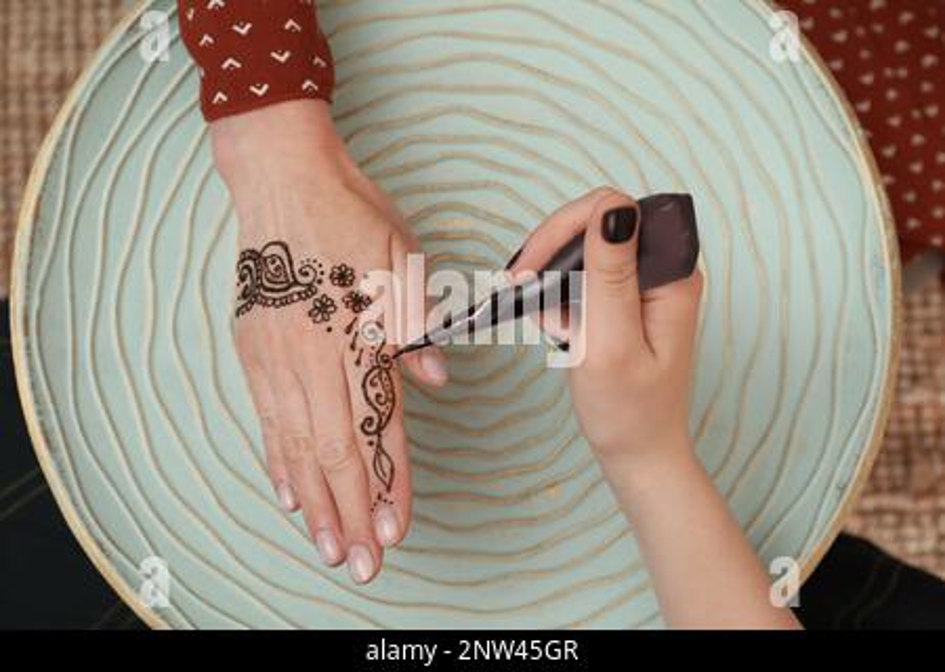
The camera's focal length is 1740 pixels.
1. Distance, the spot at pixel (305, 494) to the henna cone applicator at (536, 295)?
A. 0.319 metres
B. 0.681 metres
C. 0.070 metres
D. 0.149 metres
D
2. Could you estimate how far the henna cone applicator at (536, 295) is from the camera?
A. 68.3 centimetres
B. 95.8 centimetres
A
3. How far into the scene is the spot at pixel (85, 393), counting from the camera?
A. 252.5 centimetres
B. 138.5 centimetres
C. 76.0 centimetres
C
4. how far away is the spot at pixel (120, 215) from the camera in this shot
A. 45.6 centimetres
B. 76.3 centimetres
B
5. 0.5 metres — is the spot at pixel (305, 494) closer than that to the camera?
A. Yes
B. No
B
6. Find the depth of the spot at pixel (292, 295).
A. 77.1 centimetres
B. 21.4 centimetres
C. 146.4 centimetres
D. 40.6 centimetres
A
